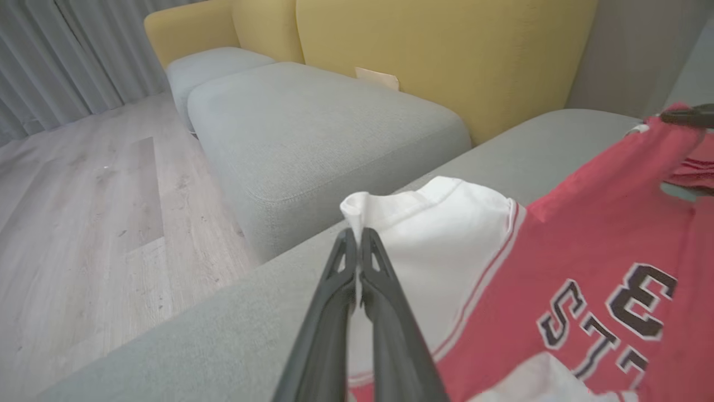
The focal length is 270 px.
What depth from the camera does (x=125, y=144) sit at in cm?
178.0

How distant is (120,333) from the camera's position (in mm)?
702

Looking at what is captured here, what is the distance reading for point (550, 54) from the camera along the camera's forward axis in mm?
585

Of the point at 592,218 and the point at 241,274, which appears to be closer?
the point at 592,218

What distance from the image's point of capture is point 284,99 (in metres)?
0.814

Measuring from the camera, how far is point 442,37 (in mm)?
677

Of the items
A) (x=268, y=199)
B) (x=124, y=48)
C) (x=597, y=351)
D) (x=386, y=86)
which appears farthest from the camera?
(x=124, y=48)

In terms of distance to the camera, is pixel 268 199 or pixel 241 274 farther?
pixel 241 274

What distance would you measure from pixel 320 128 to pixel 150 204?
0.986 metres

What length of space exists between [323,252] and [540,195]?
28.0 cm

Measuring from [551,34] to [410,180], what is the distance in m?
0.425

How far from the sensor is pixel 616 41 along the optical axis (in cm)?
61.3

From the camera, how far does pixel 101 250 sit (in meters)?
0.969

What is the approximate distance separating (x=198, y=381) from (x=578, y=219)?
369 millimetres

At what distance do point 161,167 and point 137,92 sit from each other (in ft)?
6.661

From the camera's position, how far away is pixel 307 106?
73.5cm

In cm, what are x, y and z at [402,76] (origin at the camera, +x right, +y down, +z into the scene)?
(14.3, -42.7, 84.7)

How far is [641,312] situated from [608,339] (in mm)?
44

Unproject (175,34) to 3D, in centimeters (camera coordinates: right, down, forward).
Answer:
(-138.6, -136.7, 202.2)

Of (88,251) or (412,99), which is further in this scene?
(88,251)

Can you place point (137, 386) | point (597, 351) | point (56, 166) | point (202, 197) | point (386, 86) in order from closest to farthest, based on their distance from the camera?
point (597, 351) → point (137, 386) → point (386, 86) → point (202, 197) → point (56, 166)

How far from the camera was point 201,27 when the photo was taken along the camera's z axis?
6.740ft

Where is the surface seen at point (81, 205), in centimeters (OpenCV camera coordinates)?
(-131.3, -3.7, 124.5)
